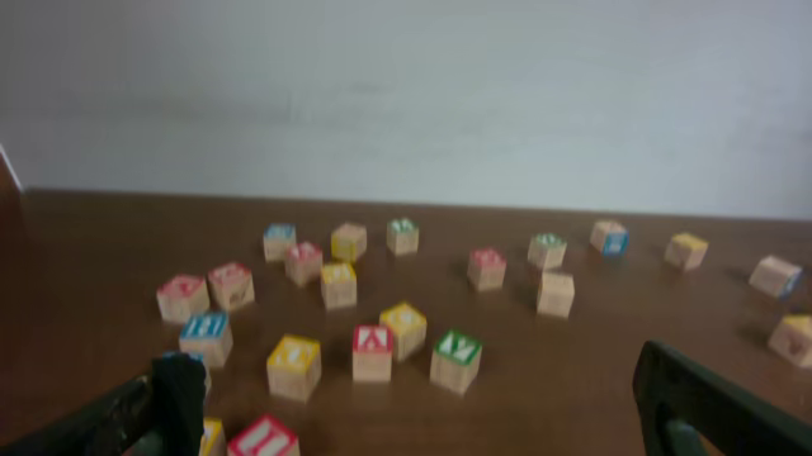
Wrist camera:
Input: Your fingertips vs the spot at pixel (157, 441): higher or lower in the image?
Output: higher
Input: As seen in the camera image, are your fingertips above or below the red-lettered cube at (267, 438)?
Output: above
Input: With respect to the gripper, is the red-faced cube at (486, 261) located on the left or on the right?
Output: right
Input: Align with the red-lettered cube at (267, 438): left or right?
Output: left
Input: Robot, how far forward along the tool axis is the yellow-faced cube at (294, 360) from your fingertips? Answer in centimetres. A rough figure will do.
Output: about 16 centimetres
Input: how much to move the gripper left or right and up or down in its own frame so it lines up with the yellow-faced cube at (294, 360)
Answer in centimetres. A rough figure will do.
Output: left: 8 centimetres; down: 15 centimetres
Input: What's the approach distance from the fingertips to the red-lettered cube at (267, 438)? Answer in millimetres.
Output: about 92 millimetres
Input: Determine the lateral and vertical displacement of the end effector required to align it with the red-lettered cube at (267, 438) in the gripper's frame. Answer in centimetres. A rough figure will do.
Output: left: 8 centimetres; down: 15 centimetres
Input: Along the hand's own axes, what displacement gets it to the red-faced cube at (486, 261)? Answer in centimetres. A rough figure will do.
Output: right: 8 centimetres; down: 15 centimetres; forward: 31 centimetres
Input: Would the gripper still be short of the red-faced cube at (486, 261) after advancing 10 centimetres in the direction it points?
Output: yep
